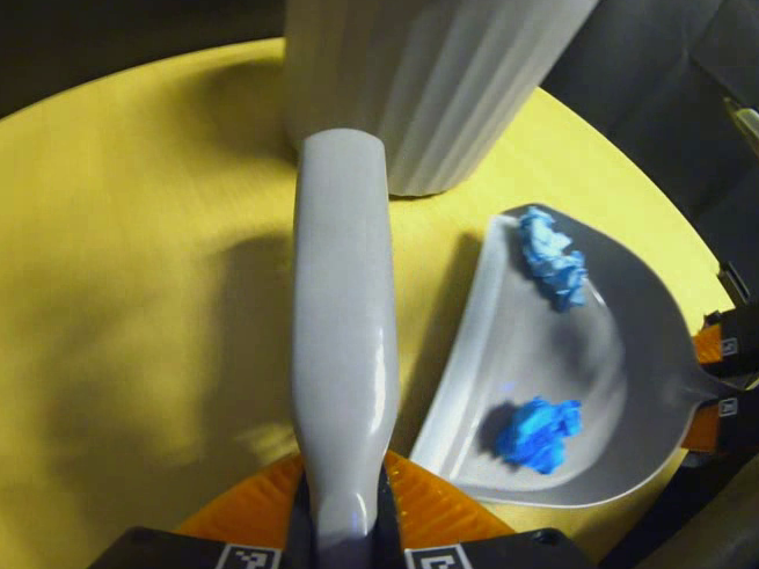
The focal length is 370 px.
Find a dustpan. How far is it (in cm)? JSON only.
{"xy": [614, 373], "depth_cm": 22.0}
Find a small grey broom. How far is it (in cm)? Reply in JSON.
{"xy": [343, 304], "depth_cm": 11.6}
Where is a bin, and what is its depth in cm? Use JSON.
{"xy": [429, 35], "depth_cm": 14.7}
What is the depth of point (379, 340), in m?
0.114
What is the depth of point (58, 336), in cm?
18.3
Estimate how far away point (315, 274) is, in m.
0.119
